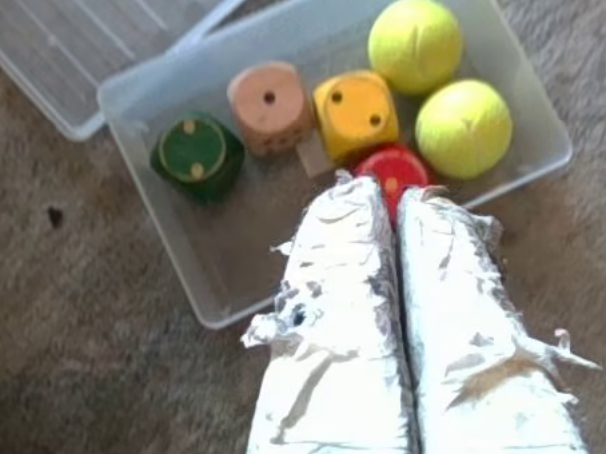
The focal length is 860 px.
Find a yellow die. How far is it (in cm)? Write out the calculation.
Pixel: (350, 100)
Edges: (343, 74), (366, 150)
Size in pixels = √((366 - 343)² + (150 - 74)²) = 79 px
Real size ≈ 5.6 cm
Depth = focal length · real size / size in pixels = 860 · 5.6 / 79 = 61.0 cm
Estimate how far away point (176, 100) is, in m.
0.61
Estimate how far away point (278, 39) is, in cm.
60.2
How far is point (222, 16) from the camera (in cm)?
64.5
